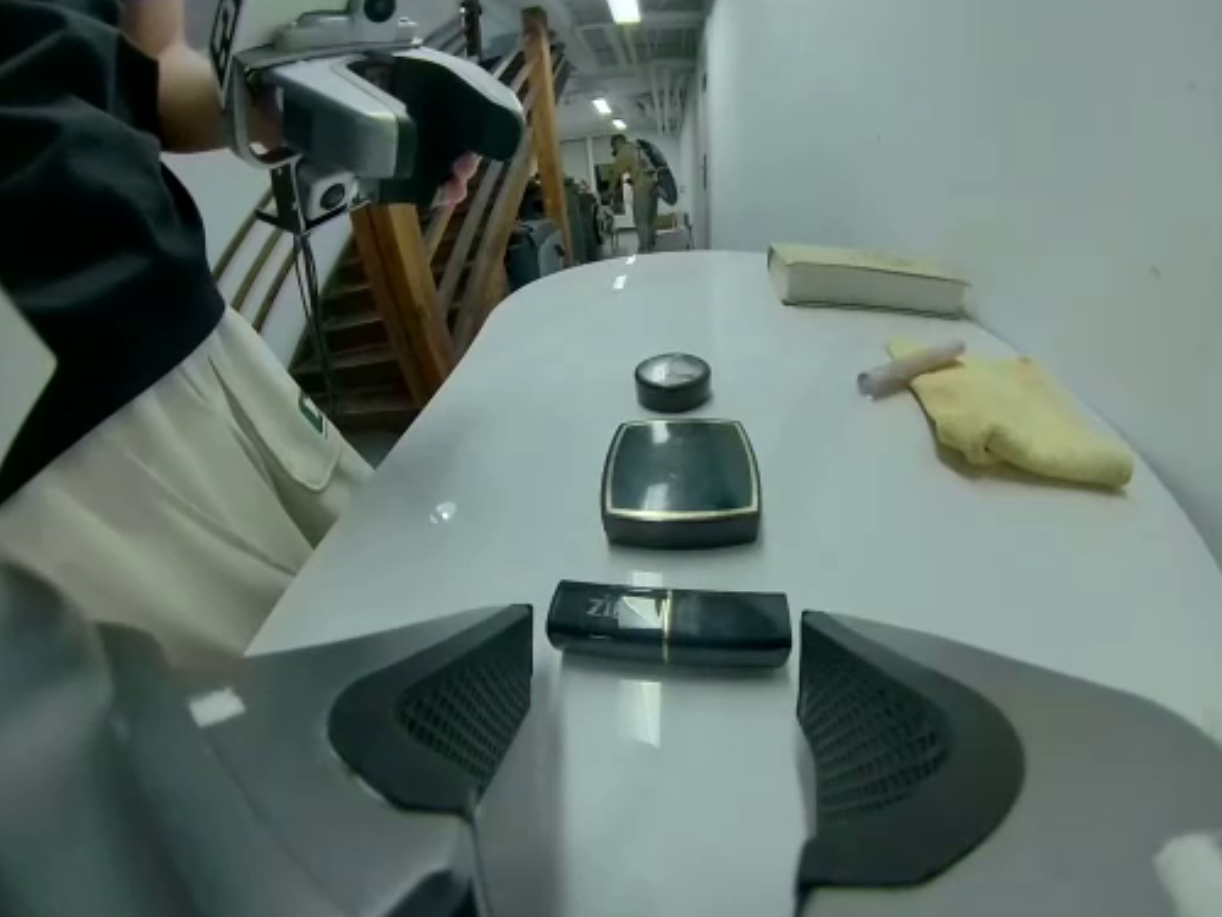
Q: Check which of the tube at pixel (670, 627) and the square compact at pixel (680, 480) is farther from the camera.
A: the square compact
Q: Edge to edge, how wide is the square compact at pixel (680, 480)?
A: 6.5 centimeters
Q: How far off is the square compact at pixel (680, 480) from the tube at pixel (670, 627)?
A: 6.3 centimeters
